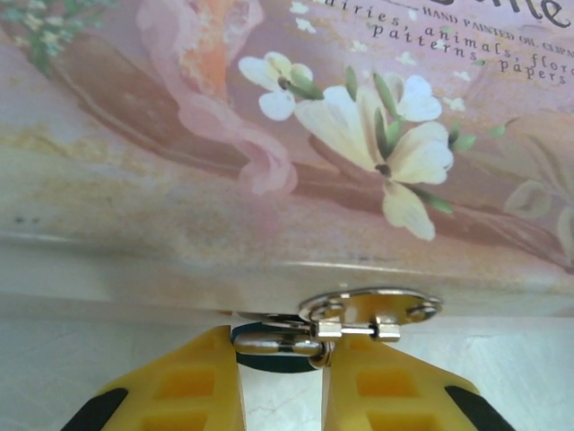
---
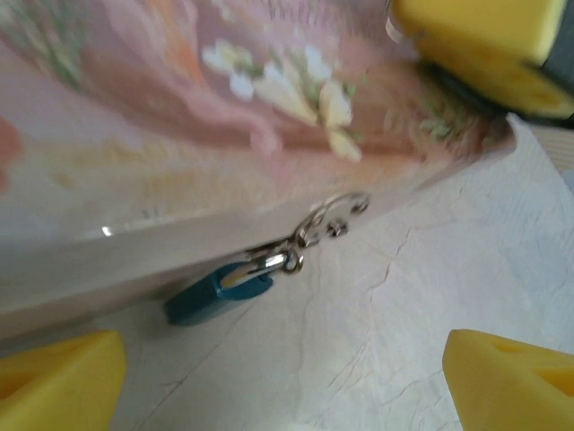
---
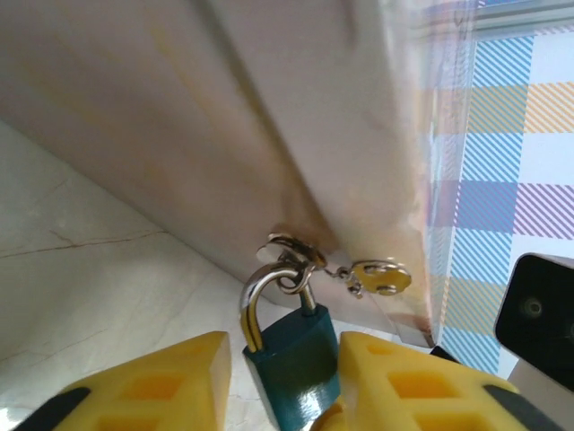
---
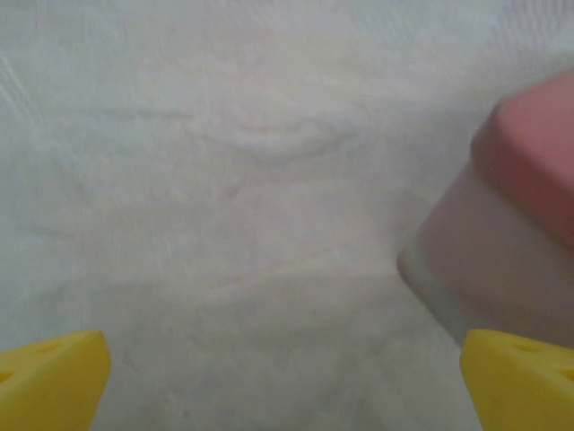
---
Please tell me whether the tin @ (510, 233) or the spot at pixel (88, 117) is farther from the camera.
The spot at pixel (88, 117)
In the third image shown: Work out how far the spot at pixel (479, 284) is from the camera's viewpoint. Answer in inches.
23.9 inches
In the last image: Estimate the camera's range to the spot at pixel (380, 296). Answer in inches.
6.0 inches
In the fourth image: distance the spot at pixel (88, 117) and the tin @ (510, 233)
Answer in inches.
8.5 inches
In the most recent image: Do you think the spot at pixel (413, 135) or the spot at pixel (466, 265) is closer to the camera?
The spot at pixel (466, 265)
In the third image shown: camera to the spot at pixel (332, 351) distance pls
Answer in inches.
3.8 inches
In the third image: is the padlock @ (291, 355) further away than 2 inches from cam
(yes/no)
Yes
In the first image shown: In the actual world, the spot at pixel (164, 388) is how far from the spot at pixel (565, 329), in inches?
8.9 inches
